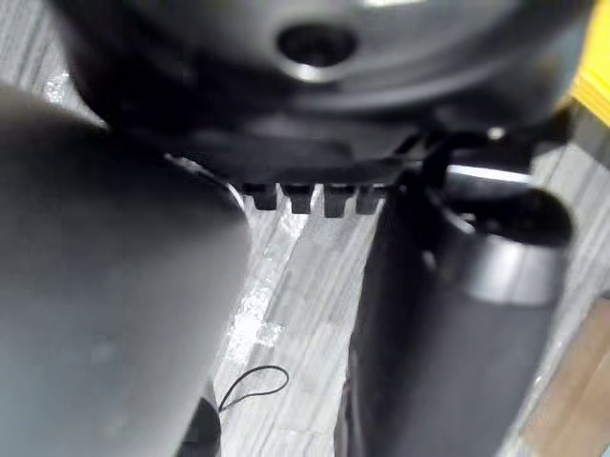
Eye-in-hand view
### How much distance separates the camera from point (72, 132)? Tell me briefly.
Point (72, 132) is at a depth of 6.1 cm.

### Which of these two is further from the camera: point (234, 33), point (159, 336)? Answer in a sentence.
Between point (234, 33) and point (159, 336), the one lying at greater depth is point (159, 336).

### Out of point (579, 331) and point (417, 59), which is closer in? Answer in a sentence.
From the camera's viewpoint, the closer of point (579, 331) and point (417, 59) is point (417, 59).

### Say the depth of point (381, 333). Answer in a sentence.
The distance from the camera to point (381, 333) comes out to 6.1 cm.

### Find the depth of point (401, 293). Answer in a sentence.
Seen from the camera, point (401, 293) lies at a depth of 5.5 cm.

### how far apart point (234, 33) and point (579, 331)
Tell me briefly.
Point (234, 33) and point (579, 331) sit about 126.3 cm from each other.

